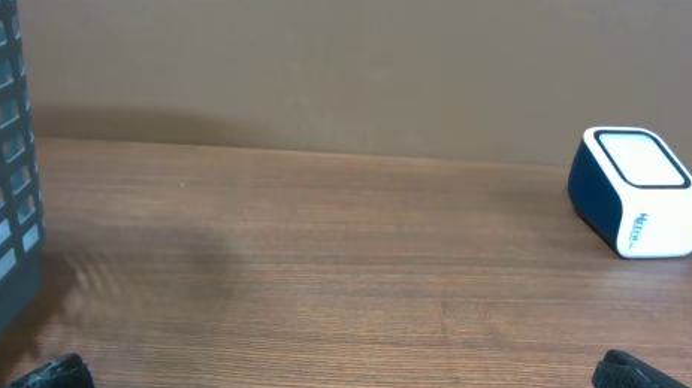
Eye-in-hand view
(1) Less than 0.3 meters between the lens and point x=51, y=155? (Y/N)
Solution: N
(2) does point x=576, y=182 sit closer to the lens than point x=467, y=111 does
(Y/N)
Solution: Y
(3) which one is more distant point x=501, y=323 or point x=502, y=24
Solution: point x=502, y=24
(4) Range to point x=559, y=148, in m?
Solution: ~0.625 meters
